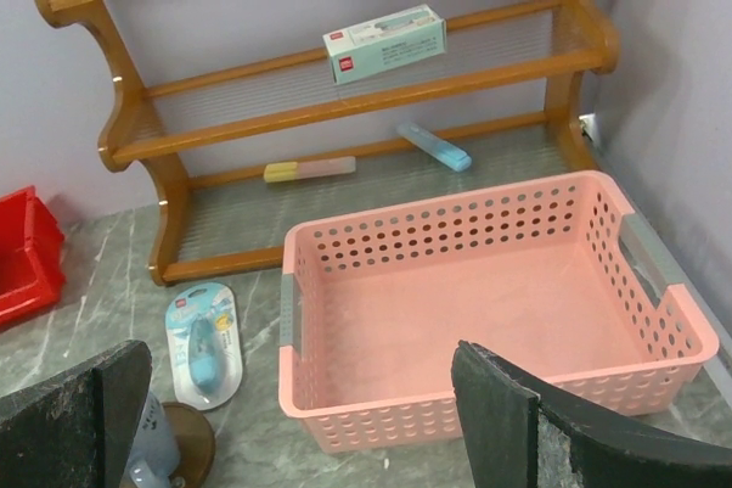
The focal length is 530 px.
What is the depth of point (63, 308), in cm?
63.6
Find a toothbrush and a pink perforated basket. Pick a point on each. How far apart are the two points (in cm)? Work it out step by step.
Toothbrush: pixel (422, 139), depth: about 63.9 cm
Pink perforated basket: pixel (490, 267), depth: about 52.1 cm
Difference across the image: about 16.6 cm
Depth difference = 63.9 - 52.1 = 11.8 cm
Total distance = sqrt(difference across the image^2 + depth difference^2) = sqrt(16.6^2 + 11.8^2) = 20.4 cm
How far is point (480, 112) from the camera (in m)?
0.657
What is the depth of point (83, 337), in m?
0.595
